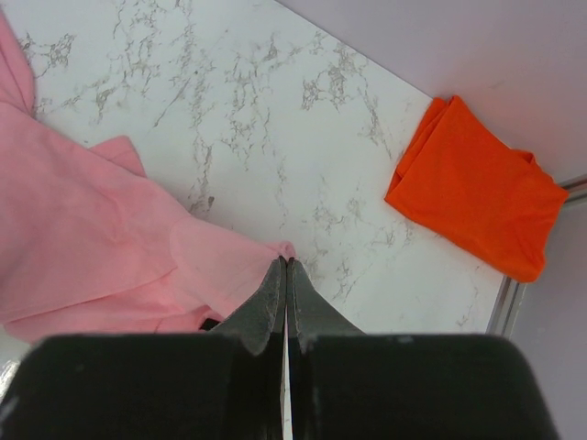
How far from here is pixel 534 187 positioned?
515 millimetres

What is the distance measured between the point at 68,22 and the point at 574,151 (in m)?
0.716

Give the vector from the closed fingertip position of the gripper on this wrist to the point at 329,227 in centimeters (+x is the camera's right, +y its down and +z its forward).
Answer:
(5.1, -1.2, 31.9)

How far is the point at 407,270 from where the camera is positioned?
476 millimetres

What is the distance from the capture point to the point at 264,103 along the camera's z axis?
490mm

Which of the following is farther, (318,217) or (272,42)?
(272,42)

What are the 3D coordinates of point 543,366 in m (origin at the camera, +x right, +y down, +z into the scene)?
(0.326, 0.188, 0.458)

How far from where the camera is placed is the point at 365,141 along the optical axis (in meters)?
0.509

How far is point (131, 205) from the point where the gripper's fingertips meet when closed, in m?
0.324

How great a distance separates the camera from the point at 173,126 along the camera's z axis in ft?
1.495

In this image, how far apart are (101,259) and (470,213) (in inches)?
18.24

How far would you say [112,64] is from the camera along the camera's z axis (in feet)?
1.501

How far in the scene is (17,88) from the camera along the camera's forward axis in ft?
1.384

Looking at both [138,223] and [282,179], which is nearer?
[138,223]

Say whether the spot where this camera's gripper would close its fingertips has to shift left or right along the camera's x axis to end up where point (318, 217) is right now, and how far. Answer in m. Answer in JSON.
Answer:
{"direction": "right", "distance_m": 0.037}

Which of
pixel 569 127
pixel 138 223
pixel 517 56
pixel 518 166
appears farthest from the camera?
pixel 518 166

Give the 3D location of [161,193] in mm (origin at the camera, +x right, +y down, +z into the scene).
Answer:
(-145, -30, 398)

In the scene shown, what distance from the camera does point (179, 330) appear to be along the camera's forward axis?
1.288 ft

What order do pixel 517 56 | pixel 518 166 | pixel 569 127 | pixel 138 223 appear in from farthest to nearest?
pixel 518 166, pixel 569 127, pixel 517 56, pixel 138 223

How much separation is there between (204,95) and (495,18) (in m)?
0.363

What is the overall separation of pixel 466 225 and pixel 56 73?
1.828ft

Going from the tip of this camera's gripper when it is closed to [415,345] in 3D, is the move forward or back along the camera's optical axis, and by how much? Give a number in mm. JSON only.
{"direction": "back", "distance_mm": 116}

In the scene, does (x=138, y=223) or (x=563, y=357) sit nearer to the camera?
(x=138, y=223)

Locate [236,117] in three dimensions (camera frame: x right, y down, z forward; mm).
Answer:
(-74, -137, 476)

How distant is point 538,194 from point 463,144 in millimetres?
132

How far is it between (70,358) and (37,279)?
43.3cm

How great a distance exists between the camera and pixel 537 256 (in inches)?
18.48
